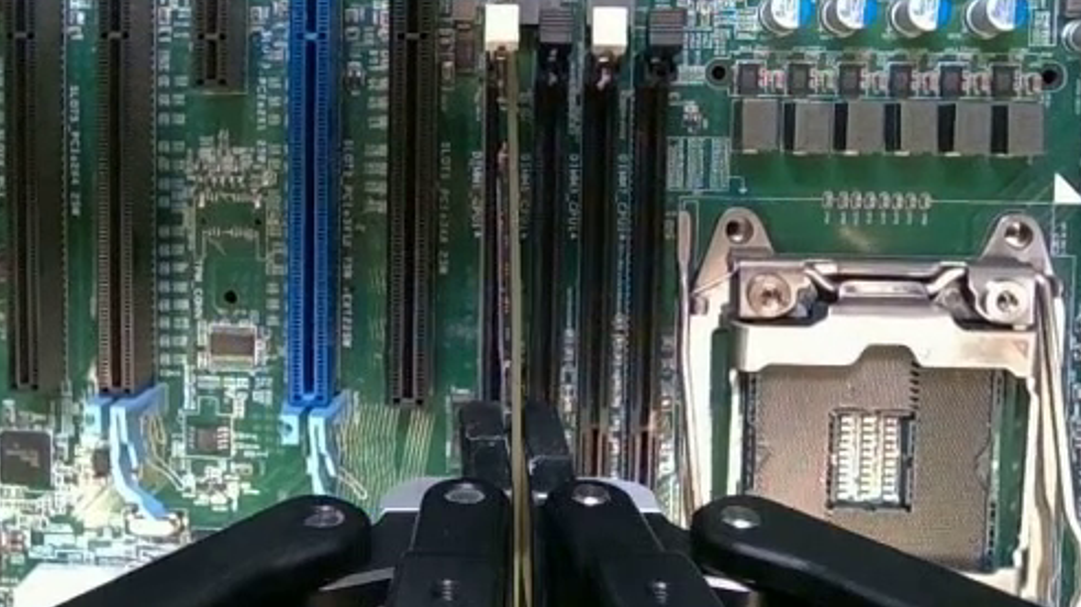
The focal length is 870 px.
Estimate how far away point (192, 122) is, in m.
0.19
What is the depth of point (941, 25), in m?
0.17
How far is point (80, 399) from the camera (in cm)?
19.0
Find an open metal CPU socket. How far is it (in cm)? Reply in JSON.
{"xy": [871, 418], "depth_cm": 17.6}
